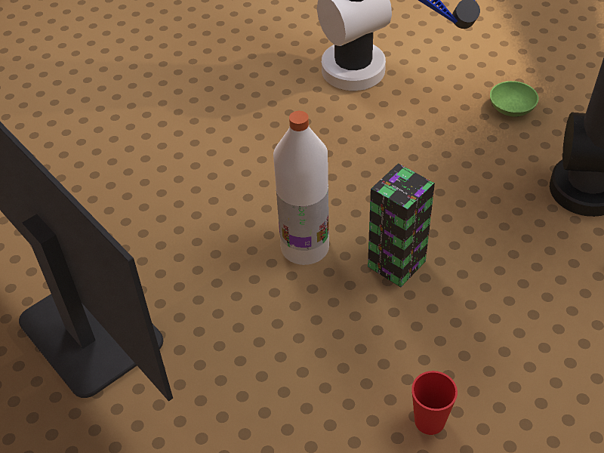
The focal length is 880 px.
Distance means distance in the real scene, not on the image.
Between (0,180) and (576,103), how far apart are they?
1.147 m

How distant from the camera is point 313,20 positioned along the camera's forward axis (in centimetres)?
204.1

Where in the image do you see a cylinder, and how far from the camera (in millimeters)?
(466, 13), 1456 millimeters

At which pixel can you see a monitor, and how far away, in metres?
[76, 279], 1.321 metres

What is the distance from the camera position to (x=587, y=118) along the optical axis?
1505mm

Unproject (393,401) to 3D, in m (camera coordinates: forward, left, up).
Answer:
(1.378, -0.144, -0.274)

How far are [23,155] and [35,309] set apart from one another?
16.99 inches

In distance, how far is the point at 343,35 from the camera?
175.9cm

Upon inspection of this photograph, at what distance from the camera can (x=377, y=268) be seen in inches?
60.51

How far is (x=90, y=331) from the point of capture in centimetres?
143.6

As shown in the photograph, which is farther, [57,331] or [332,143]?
[332,143]

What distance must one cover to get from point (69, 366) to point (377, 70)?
88.6 centimetres

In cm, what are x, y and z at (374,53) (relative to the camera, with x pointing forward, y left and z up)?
(189.7, -15.6, 37.4)

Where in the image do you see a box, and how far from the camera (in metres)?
(399, 223), 1.409 metres

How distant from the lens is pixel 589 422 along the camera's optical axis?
1.343m

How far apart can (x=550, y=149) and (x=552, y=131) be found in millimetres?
51

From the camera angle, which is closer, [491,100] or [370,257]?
[370,257]

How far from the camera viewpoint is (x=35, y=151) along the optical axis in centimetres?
178.1

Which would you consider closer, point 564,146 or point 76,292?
point 76,292

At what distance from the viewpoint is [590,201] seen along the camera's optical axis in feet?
5.227

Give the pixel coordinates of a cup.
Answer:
[432,396]
